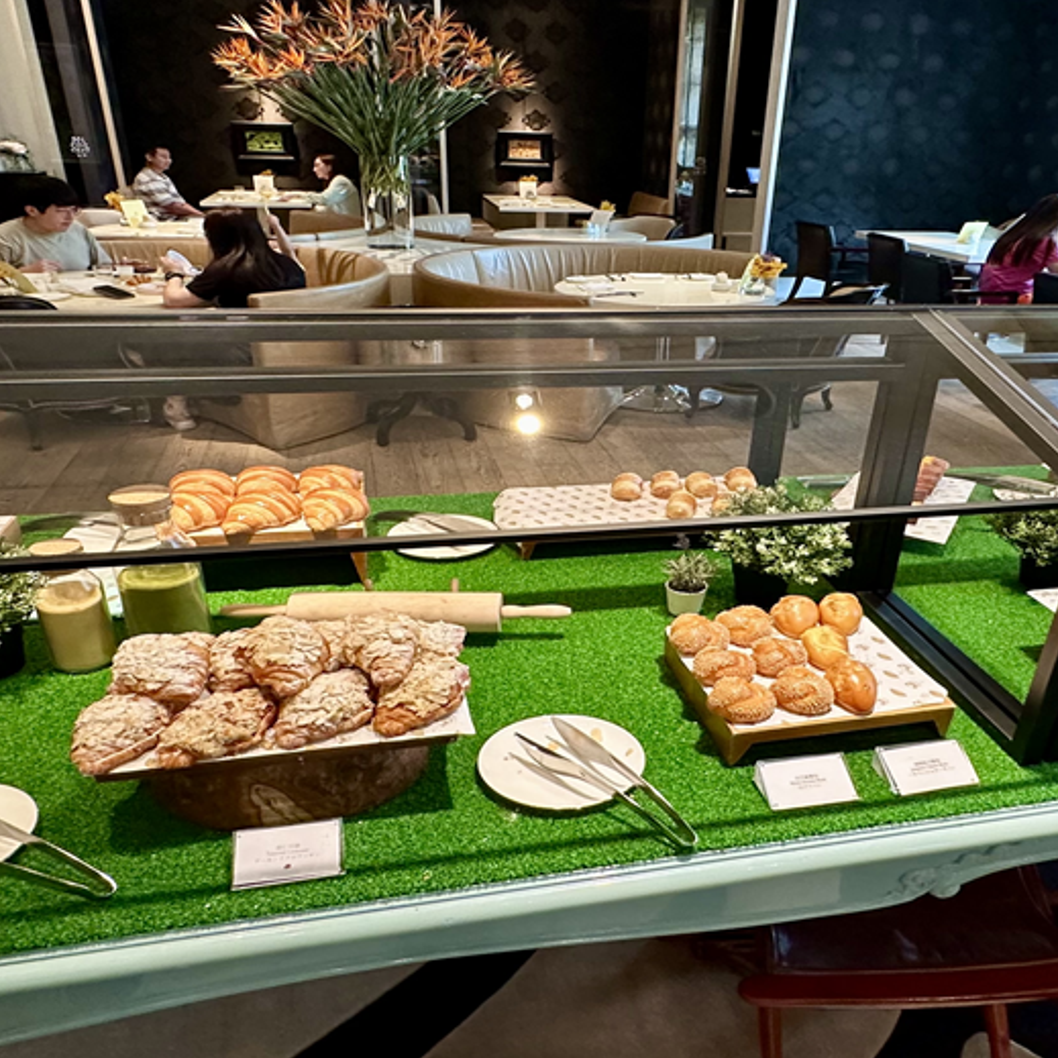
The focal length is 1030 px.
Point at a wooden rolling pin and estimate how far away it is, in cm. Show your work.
Position in the image: (402, 602)
Opposite edges: (225, 608), (567, 612)
Size in the image = sqrt((567 - 225)^2 + (612 - 608)^2) = 342 px
Real size: about 38.1 cm
Depth = focal length * real size / size in the image = 1030 * 38.1 / 342 = 114.7 cm
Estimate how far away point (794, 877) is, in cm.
92.2
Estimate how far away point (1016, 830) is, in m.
0.954
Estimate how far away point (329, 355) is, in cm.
110.3
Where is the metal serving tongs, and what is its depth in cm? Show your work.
Position in the image: (616, 777)
Opposite edges: (533, 730), (702, 842)
Size in the image = sqrt((702 - 533)^2 + (842 - 730)^2) = 203 px
Real size: about 18.9 cm
Depth = focal length * real size / size in the image = 1030 * 18.9 / 203 = 95.9 cm
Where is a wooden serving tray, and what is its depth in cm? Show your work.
Position in the image: (779, 726)
Opposite edges: (694, 712), (946, 692)
Size in the image = sqrt((946 - 694)^2 + (712 - 692)^2) = 253 px
Real size: about 25.6 cm
Depth = focal length * real size / size in the image = 1030 * 25.6 / 253 = 104.2 cm
